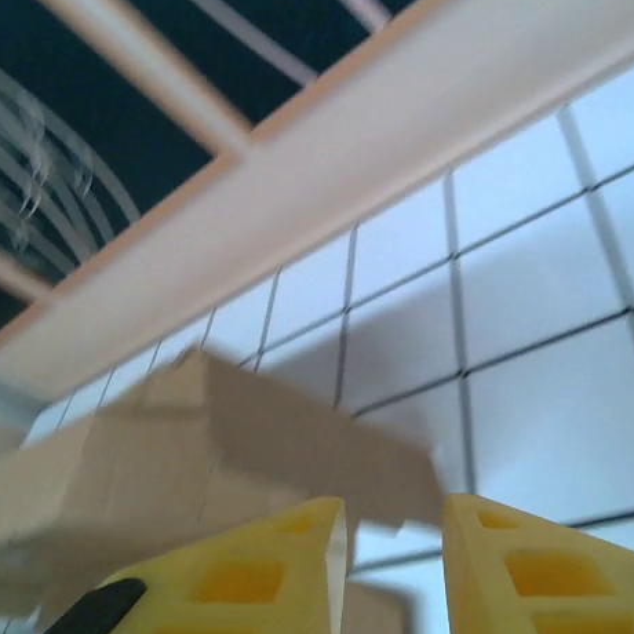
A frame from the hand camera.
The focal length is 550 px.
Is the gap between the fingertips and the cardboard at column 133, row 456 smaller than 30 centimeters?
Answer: Yes
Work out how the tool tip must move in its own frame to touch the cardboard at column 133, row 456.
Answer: Left: 9.6 centimeters, then down: 6.3 centimeters, then forward: 9.1 centimeters
